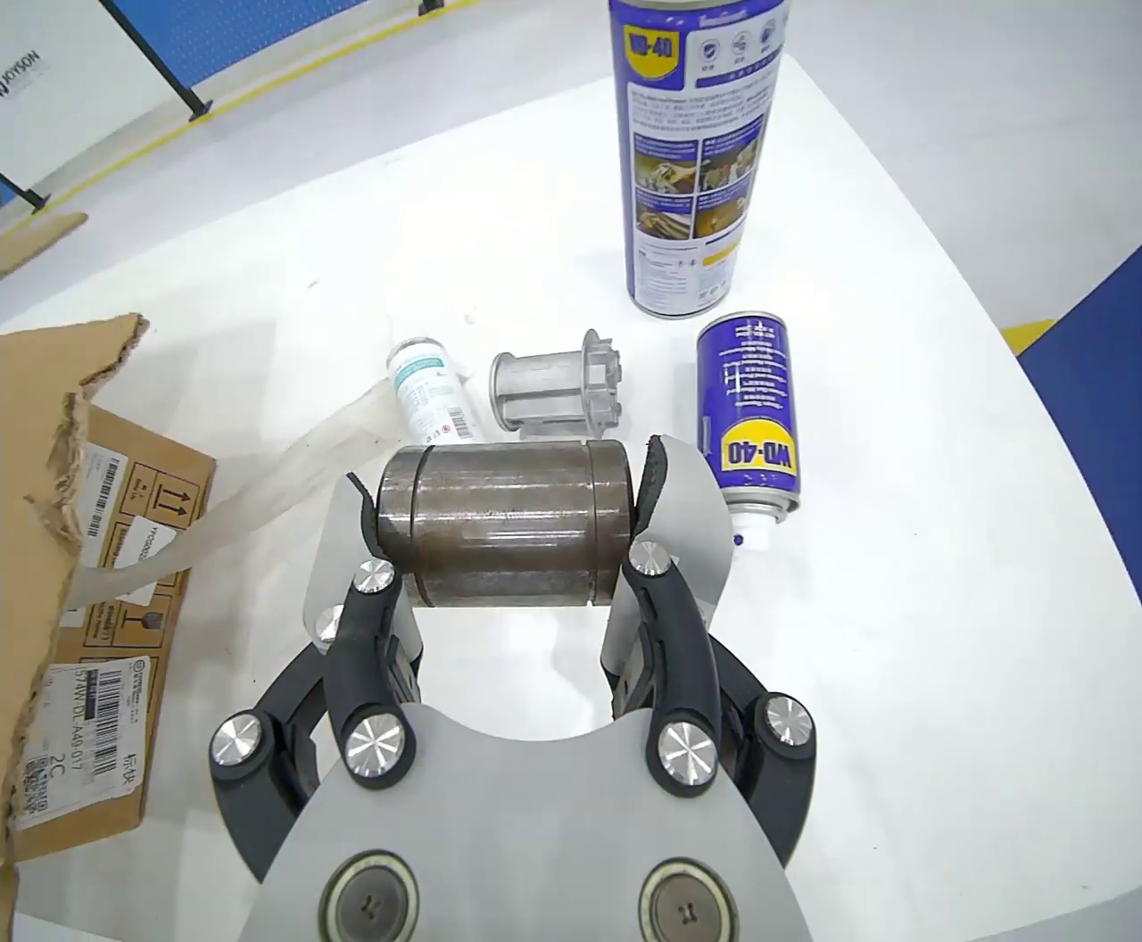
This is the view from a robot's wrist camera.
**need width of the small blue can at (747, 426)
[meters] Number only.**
0.042

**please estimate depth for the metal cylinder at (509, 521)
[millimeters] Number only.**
108

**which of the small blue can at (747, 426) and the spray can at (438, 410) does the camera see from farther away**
spray can

